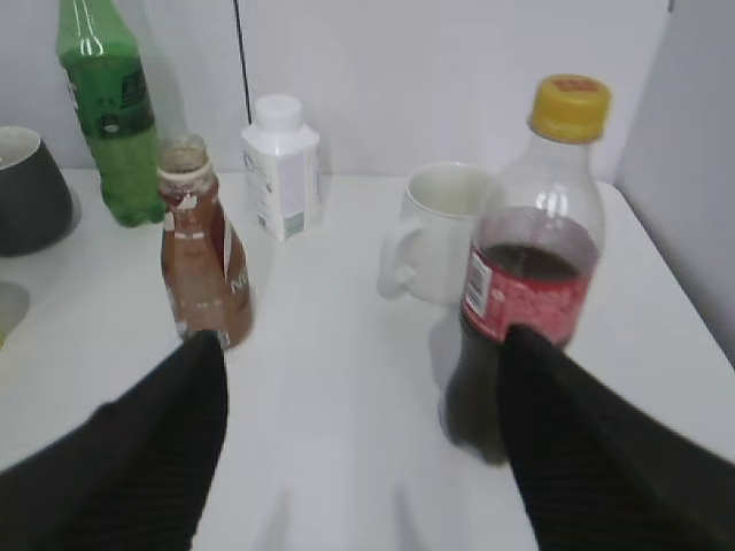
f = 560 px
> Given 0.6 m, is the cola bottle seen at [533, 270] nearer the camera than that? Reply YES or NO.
YES
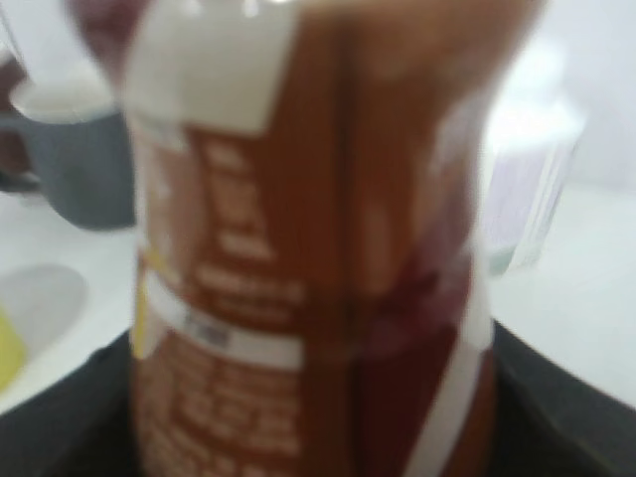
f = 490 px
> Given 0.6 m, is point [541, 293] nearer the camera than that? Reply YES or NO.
YES
